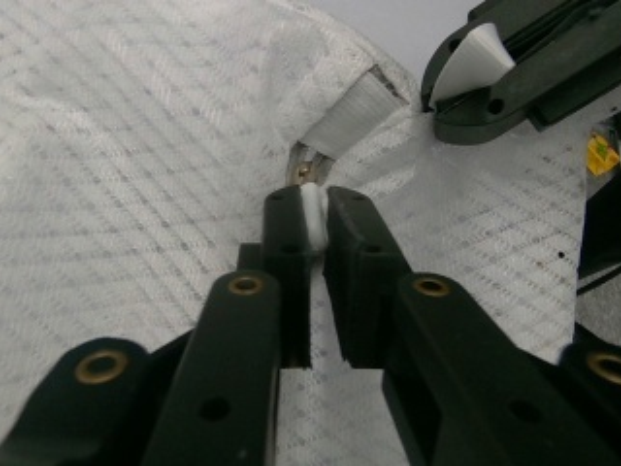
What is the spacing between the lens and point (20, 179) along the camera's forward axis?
0.399 feet

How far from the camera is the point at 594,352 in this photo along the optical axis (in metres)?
0.06

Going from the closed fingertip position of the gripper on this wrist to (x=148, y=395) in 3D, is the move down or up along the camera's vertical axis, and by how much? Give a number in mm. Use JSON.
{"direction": "down", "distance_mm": 19}

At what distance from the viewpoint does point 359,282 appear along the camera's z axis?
75mm

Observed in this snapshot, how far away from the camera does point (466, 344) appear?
0.186 feet

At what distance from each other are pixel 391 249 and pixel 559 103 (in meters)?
0.05

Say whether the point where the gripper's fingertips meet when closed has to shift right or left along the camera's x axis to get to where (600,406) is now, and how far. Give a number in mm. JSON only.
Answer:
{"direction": "right", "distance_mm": 32}

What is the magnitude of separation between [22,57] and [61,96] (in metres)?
0.02

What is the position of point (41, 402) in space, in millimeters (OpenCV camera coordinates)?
(-32, 20, 48)

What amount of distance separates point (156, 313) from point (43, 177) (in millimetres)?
54

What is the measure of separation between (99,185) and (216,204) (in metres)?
0.04

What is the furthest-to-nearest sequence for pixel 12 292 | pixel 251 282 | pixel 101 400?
pixel 12 292 > pixel 251 282 > pixel 101 400

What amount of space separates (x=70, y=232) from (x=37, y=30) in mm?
73

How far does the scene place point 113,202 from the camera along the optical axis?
12.8cm

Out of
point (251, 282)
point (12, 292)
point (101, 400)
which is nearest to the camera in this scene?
point (101, 400)

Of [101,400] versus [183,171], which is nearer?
[101,400]

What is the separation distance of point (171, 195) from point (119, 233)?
0.02 m

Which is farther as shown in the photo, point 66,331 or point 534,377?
point 66,331

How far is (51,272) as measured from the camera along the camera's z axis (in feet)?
0.39

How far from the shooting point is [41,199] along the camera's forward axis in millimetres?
122

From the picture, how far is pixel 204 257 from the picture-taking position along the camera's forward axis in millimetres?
131

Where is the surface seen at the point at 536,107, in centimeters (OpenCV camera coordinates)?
(4.8, -2.7, 9.3)

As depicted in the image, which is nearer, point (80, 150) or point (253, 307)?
point (253, 307)

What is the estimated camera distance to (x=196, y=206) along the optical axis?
13.4 cm

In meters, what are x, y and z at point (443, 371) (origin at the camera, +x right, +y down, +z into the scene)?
(0.016, 0.017, 0.053)

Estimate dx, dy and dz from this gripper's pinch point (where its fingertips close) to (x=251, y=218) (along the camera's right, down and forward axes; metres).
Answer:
(-0.022, -0.007, 0.020)

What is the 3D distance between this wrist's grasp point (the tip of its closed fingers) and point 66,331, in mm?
78
